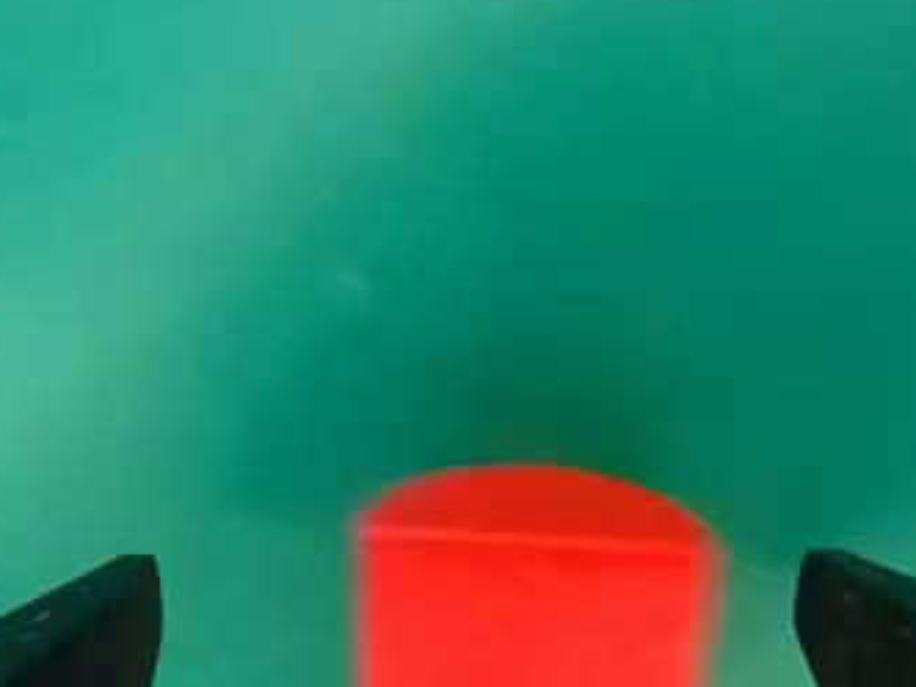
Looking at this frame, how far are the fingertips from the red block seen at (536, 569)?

Around 0.7 in to the red block seen at (536, 569).

